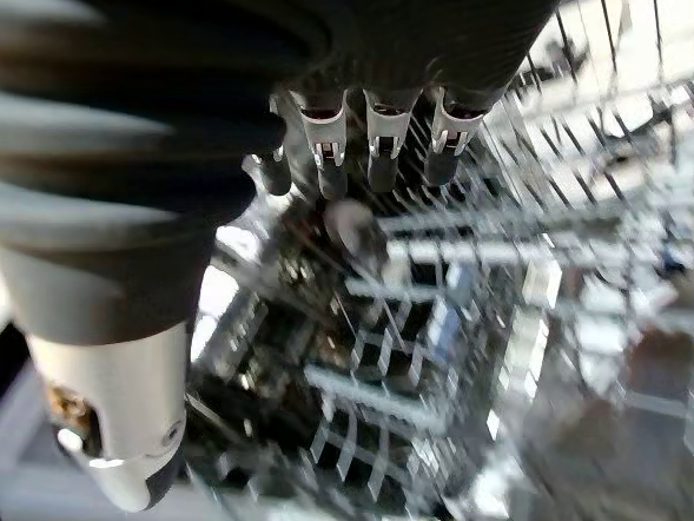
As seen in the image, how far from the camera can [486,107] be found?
0.373ft

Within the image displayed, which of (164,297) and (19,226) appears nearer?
(19,226)

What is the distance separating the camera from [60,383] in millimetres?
87

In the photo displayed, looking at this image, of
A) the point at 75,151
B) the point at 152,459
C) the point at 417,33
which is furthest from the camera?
the point at 152,459

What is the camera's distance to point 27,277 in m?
0.063

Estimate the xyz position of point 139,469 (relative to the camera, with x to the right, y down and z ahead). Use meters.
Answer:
(-0.070, 0.070, 0.119)

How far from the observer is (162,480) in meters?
0.130

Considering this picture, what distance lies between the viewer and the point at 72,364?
0.080 meters

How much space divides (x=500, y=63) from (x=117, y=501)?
179mm

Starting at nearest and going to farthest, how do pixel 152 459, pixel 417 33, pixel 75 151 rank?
1. pixel 75 151
2. pixel 417 33
3. pixel 152 459

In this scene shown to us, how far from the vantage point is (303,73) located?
0.067m

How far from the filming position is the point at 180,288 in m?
0.078

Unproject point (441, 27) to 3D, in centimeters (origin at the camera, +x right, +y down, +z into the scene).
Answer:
(1.7, -4.2, 7.1)

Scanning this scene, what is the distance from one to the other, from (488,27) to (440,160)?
0.089 m

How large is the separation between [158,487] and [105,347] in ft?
0.280

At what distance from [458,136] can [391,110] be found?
0.083ft

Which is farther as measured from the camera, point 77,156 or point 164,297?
point 164,297

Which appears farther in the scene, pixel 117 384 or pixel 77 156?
pixel 117 384

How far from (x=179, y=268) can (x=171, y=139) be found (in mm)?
28

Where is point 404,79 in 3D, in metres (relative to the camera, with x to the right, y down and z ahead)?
(0.012, -0.039, 0.084)

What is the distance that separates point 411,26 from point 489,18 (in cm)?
1.4

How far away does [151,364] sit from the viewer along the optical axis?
0.097 meters

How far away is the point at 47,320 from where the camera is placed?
2.74 inches
